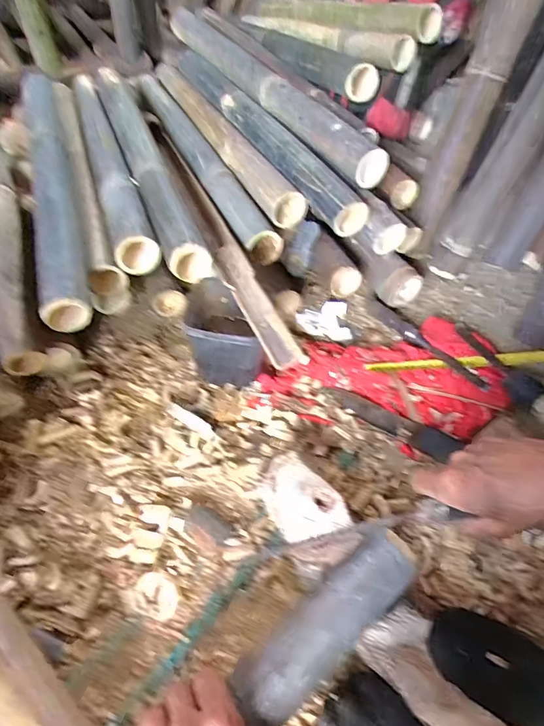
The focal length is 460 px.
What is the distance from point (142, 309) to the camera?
782 millimetres

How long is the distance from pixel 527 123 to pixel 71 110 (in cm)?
82.3

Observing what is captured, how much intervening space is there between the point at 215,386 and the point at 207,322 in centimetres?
9.4

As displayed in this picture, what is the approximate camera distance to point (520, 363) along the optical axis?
692 millimetres

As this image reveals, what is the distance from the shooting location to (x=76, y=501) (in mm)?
553

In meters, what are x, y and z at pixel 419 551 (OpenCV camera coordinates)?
(0.167, 0.213, 0.516)

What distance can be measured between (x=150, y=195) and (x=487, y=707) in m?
0.704

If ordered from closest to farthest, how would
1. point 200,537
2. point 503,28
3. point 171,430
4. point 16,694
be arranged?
point 16,694 < point 200,537 < point 171,430 < point 503,28

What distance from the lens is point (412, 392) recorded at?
2.125 feet

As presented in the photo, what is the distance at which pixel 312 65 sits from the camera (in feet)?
2.691

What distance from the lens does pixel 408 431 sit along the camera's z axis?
2.003 feet

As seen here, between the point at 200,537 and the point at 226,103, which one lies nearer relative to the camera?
the point at 200,537

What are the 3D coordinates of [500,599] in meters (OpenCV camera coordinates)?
(0.244, 0.252, 0.487)

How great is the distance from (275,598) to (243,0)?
180.9 centimetres

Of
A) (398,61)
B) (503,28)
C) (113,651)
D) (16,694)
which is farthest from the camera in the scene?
(398,61)

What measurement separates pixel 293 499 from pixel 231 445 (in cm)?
12.3

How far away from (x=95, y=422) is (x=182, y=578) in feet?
0.791

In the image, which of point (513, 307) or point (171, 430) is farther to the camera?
point (513, 307)

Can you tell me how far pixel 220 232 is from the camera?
26.50 inches

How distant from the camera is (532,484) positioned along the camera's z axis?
14.96 inches

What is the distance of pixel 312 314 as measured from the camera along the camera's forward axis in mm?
769

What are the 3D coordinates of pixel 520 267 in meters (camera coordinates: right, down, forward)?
(0.477, -0.182, 0.875)

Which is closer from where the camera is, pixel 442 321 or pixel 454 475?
pixel 454 475
